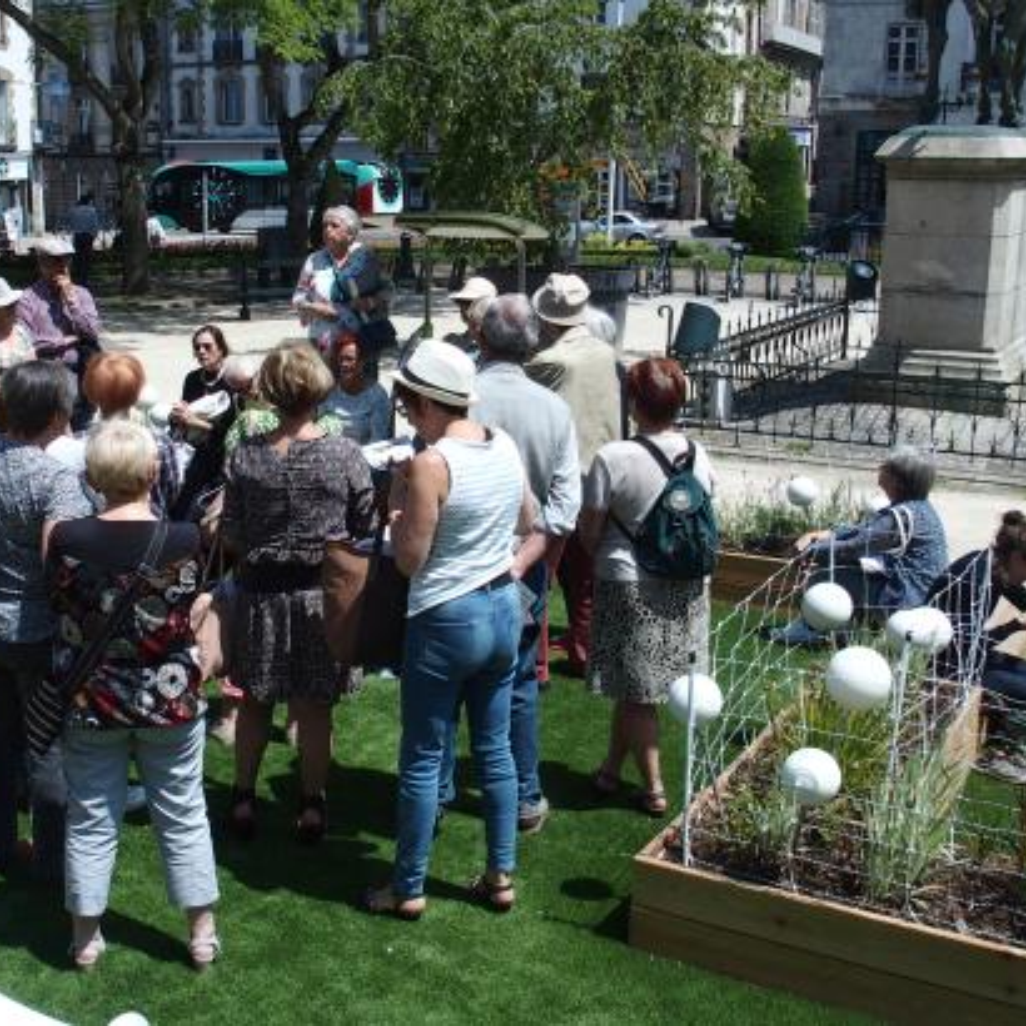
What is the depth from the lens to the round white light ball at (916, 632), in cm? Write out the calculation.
Opposite edges: (888, 618), (951, 642)
Real size parallel to the image plane ≈ 22.4 cm
Apparent size = √((951 - 888)² + (642 - 618)²) = 67 px
Focal length ≈ 1600 px
Depth = focal length × real size / apparent size = 1600 × 22.4 / 67 = 534.9 cm
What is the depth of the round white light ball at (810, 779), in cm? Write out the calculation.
Opposite edges: (778, 775), (843, 775)
Real size parallel to the image plane ≈ 18.5 cm
Apparent size = 843 - 778 = 65 px
Depth = focal length × real size / apparent size = 1600 × 18.5 / 65 = 455.4 cm
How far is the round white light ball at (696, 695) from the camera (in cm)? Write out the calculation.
Opposite edges: (668, 700), (724, 700)
Real size parallel to the image plane ≈ 17.7 cm
Apparent size = 724 - 668 = 56 px
Depth = focal length × real size / apparent size = 1600 × 17.7 / 56 = 505.7 cm
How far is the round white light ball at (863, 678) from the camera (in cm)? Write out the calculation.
Opposite edges: (824, 678), (894, 678)
Real size parallel to the image plane ≈ 20.4 cm
Apparent size = 894 - 824 = 70 px
Depth = focal length × real size / apparent size = 1600 × 20.4 / 70 = 466.3 cm
